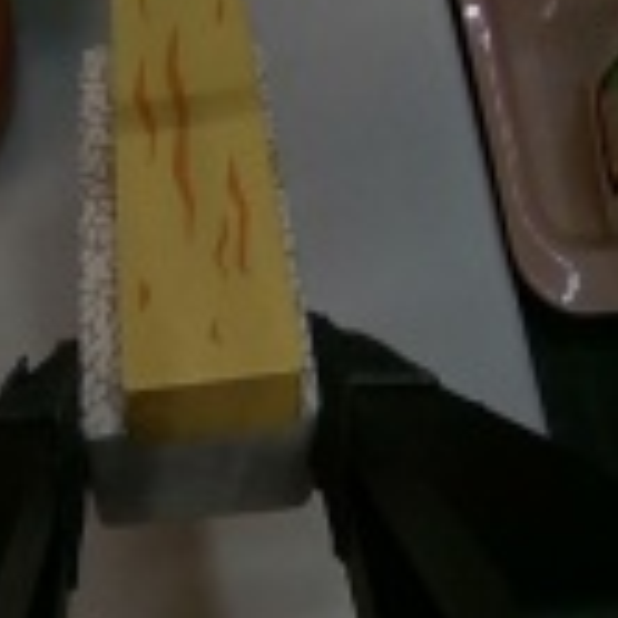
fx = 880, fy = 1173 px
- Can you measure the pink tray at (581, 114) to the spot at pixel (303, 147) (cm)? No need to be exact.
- ~7 cm
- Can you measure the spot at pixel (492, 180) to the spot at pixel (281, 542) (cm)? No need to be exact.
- ~8 cm
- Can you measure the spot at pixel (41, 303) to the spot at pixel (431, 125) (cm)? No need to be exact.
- ~10 cm
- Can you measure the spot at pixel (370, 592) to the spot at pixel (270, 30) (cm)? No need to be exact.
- ~14 cm
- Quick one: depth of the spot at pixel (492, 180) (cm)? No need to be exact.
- I'd estimate 22 cm.
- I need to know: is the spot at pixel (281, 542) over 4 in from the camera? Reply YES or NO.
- YES.
